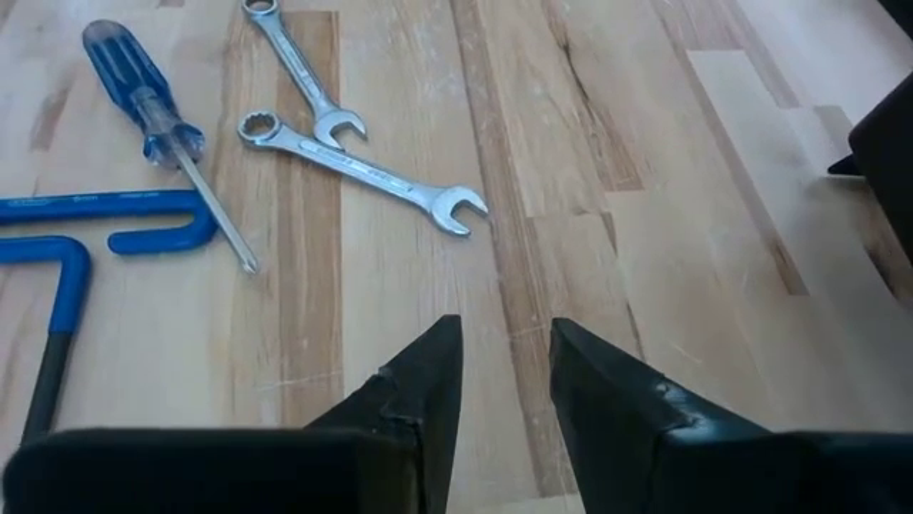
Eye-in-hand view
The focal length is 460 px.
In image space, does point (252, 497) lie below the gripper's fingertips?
Yes.
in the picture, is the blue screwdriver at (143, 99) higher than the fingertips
Yes.
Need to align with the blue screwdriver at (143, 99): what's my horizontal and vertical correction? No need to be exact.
164mm to the left and 50mm up in the end effector's frame.
